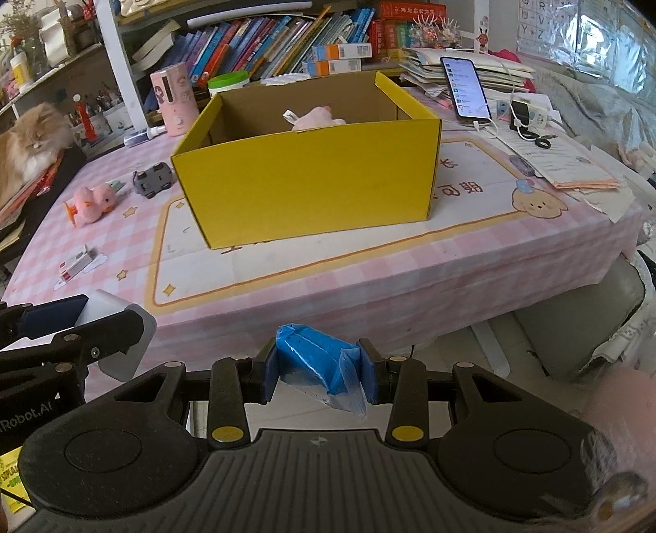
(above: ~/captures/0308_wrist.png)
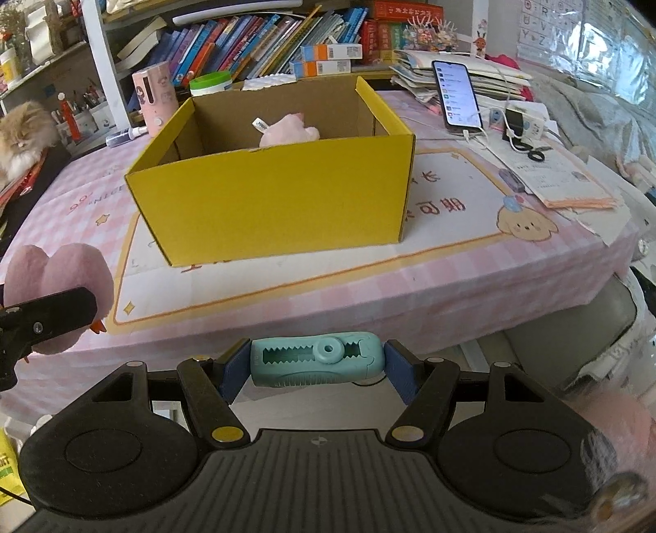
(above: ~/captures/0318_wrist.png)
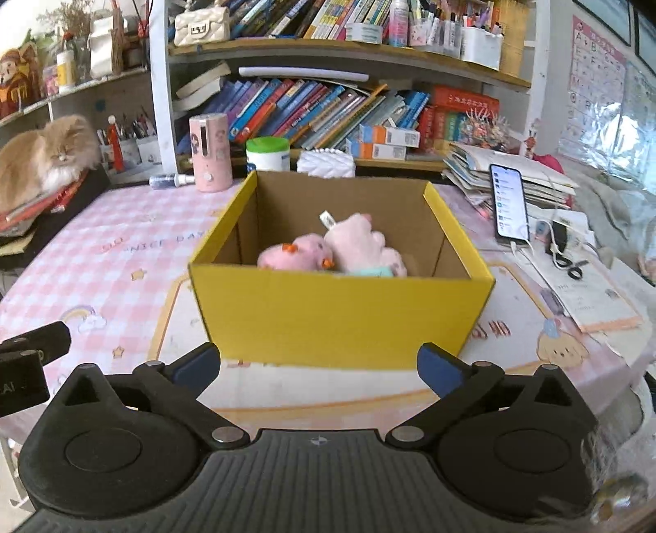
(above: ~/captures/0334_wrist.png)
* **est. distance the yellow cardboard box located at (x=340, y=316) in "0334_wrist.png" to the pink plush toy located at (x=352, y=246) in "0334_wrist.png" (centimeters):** 12
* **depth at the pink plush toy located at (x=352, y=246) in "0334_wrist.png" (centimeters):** 34
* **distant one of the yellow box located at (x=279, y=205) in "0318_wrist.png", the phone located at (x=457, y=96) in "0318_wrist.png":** phone
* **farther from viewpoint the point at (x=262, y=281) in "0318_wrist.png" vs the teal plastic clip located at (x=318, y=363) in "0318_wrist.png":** point at (x=262, y=281) in "0318_wrist.png"
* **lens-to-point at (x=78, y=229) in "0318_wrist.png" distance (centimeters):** 37
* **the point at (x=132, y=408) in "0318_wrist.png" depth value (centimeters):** 6
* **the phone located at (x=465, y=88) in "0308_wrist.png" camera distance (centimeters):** 46
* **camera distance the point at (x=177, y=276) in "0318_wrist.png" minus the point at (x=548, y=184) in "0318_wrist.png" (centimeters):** -6
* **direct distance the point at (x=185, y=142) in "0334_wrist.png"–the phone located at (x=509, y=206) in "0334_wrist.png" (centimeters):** 76
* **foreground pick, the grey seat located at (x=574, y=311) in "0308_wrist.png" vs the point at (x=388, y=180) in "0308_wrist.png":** point at (x=388, y=180) in "0308_wrist.png"
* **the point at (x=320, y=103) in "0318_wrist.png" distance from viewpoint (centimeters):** 37
